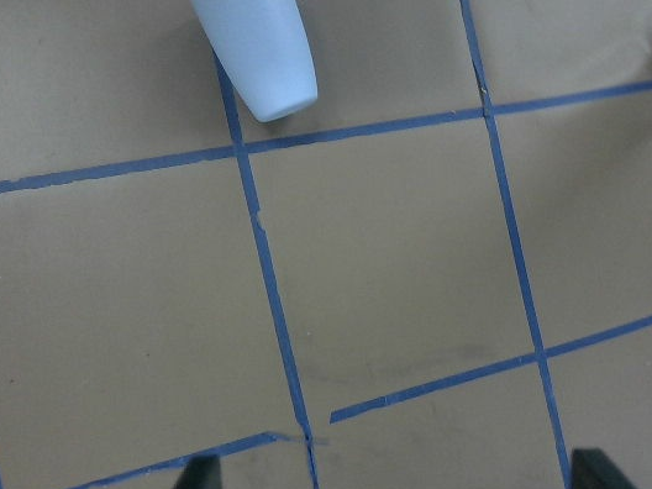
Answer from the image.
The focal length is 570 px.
How far from the camera would you say the spot at pixel [42, 256] is? Use inches. A rough figure will do.
=> 18 inches
distance camera the spot at pixel [405, 326]
Use inches. A rough figure will do.
=> 20 inches
Let me know the depth of the spot at pixel [237, 301]. Use inches. A rough figure will do.
=> 19 inches
Give an estimate of the distance between the spot at pixel [363, 98] and the spot at pixel [342, 259]. Use inches. A rough figure will do.
=> 6 inches
What is the Euclidean distance between the spot at pixel [237, 301] and the spot at pixel [513, 217]? Use inches. A rough figure will do.
=> 11 inches
How far apart are the spot at pixel [288, 422] and the spot at pixel [405, 326] in real space, point to point? Use inches. A rough figure will do.
=> 5 inches
So how far away from us is the spot at pixel [363, 98] in this picture? Use inches. A rough figure will do.
=> 20 inches
What depth does the camera see the spot at pixel [342, 259] at? Use inches. A rough figure will do.
=> 20 inches
